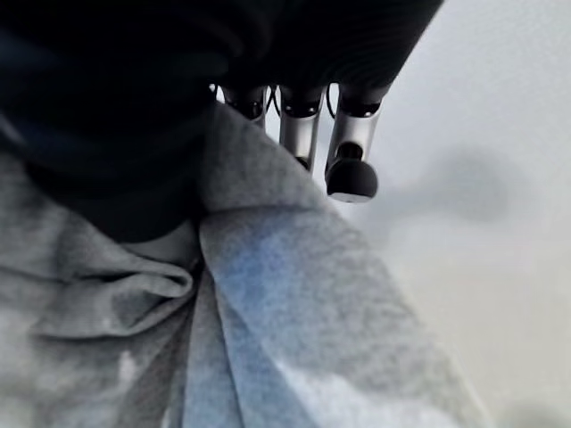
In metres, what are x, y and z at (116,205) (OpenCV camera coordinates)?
(-0.036, -0.005, 0.066)

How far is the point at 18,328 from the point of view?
0.07m

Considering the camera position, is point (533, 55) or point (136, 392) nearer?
point (136, 392)

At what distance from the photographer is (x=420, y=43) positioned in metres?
0.28

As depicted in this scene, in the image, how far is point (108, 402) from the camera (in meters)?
0.07

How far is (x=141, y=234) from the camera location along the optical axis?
7.5cm

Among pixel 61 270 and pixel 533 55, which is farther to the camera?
pixel 533 55

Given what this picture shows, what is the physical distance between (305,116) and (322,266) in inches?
3.02

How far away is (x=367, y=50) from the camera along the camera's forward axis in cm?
6.8

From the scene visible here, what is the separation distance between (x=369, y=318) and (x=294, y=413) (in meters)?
0.03

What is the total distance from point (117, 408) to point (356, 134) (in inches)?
4.94

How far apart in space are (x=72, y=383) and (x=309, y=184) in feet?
0.27

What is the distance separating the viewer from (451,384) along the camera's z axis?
0.06 metres

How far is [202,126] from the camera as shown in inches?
2.44

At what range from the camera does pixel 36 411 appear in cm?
7.3

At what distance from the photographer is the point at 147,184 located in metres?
0.07

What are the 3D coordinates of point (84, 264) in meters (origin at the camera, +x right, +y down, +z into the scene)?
(-0.048, 0.009, 0.072)

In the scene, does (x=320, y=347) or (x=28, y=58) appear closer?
(x=28, y=58)

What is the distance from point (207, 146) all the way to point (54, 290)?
0.05 meters

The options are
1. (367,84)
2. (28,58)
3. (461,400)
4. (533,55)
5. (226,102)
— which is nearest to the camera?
(28,58)

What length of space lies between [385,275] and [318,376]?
3.1 centimetres

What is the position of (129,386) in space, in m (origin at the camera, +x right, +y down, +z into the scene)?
(-0.038, 0.043, 0.076)

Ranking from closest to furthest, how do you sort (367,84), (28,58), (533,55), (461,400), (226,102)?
(28,58) → (461,400) → (367,84) → (226,102) → (533,55)
